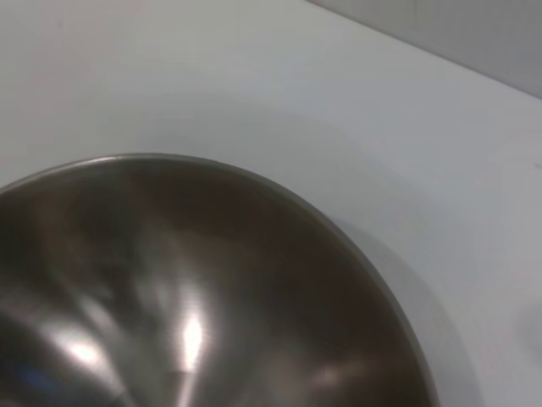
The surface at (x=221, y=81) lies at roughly 34 centimeters from the camera.
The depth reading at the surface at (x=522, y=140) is 31 centimeters.
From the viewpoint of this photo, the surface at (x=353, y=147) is 31 centimeters away.
